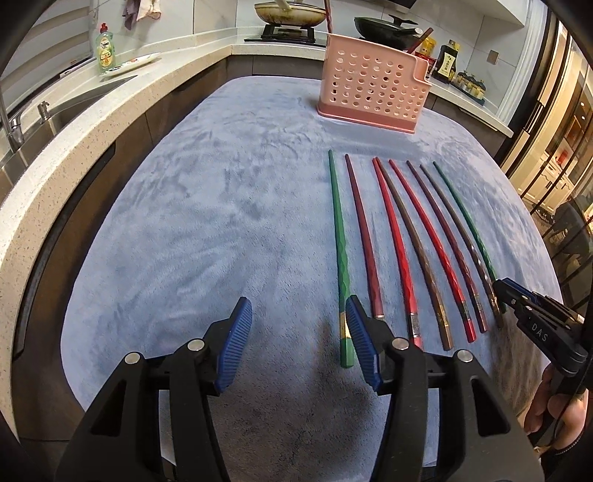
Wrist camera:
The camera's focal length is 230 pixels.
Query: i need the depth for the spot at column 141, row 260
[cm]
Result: about 15.9 centimetres
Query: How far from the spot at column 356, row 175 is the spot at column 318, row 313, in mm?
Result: about 164 millimetres
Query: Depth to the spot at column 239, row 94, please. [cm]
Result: about 37.2 centimetres
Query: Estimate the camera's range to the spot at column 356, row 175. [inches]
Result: about 9.7 inches
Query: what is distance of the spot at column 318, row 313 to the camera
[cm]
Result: about 15.3 centimetres
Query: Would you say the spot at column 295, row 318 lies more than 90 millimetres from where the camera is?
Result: yes
